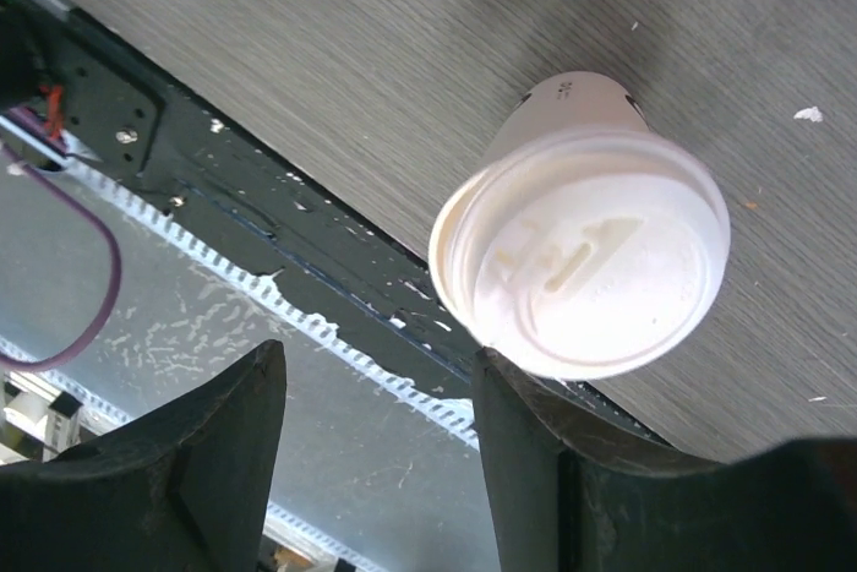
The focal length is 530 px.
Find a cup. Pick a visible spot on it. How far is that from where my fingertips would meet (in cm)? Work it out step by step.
Where the fingertips would meet: pixel (376, 349), depth: about 14.9 cm
Cup: pixel (579, 238), depth: about 15.6 cm
Ahead = object depth - fingertip depth = 15.6 - 14.9 = 0.7 cm
Right of the fingertips: about 6.0 cm
Down from the fingertips: about -3.2 cm
Distance = sqrt(ahead^2 + right^2 + down^2) = sqrt(0.7^2 + 6.0^2 + (-3.2)^2) = 6.8 cm
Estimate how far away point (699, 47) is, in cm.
21.9
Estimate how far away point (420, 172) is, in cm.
30.1
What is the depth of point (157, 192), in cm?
37.4
